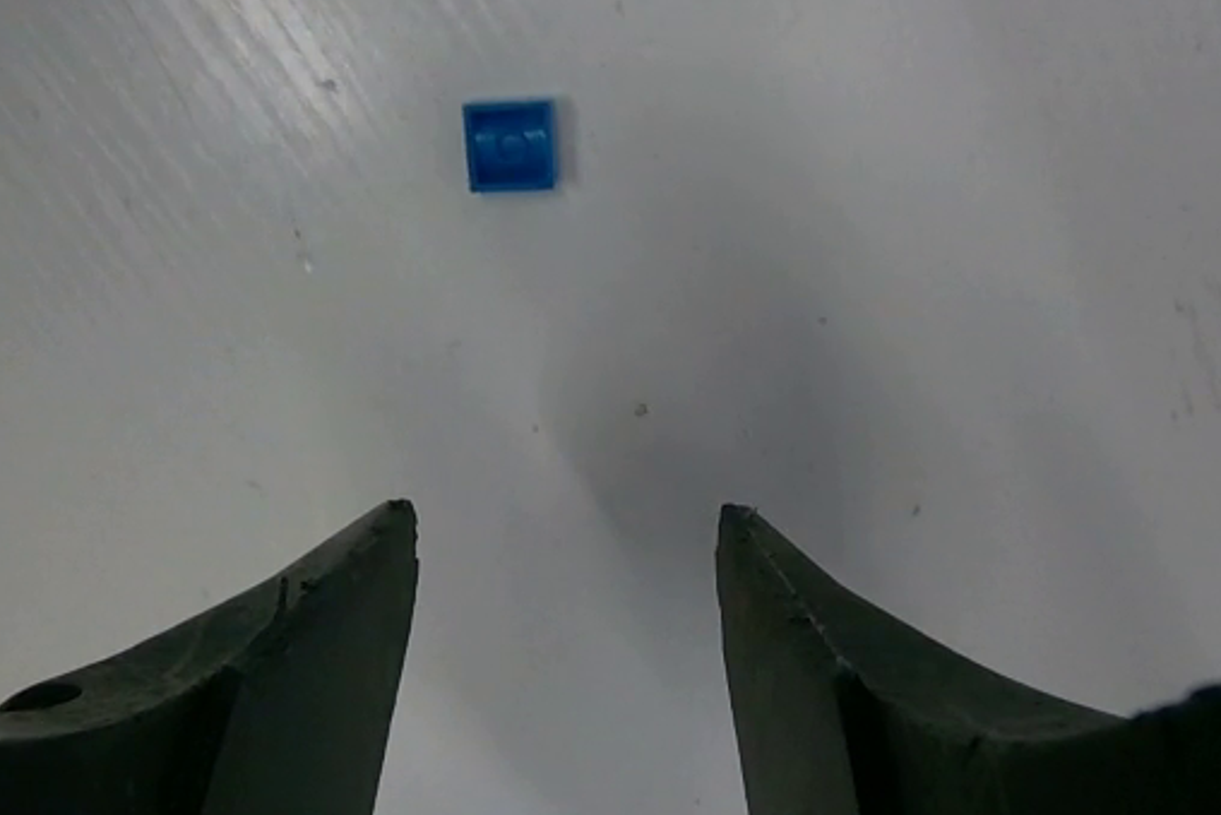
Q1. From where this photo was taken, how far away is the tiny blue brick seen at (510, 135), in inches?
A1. Approximately 6.7 inches

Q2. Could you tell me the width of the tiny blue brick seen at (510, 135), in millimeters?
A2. Approximately 16 millimeters

